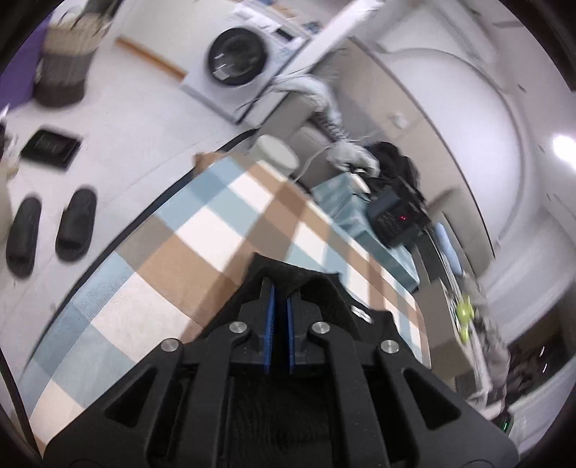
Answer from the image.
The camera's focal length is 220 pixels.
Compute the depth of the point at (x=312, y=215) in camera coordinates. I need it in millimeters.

457

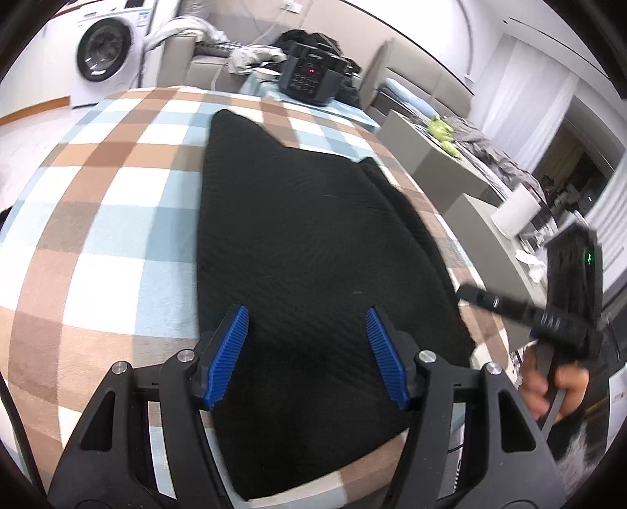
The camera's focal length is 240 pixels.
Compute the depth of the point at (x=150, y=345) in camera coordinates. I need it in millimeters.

149

